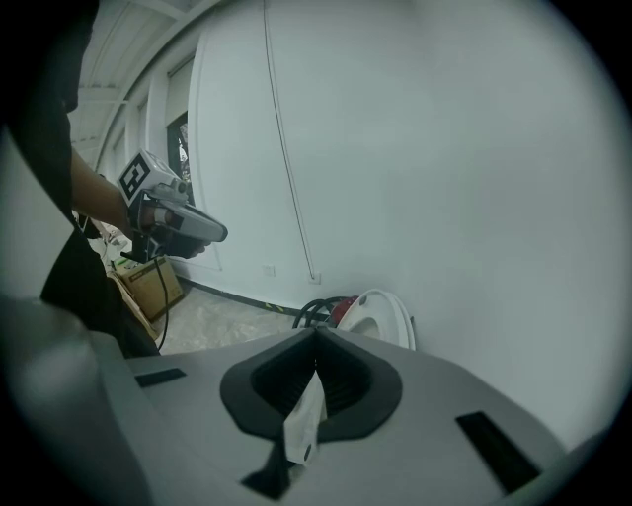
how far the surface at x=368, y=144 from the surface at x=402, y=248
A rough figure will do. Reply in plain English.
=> Straight-line distance, the surface at x=368, y=144 to the surface at x=402, y=248: 57 centimetres.
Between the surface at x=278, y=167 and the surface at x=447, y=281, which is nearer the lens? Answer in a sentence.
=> Of the surface at x=447, y=281 and the surface at x=278, y=167, the one in front from the camera's view is the surface at x=447, y=281.
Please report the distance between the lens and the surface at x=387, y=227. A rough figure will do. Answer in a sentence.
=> Measured from the camera, the surface at x=387, y=227 is 74 centimetres away.
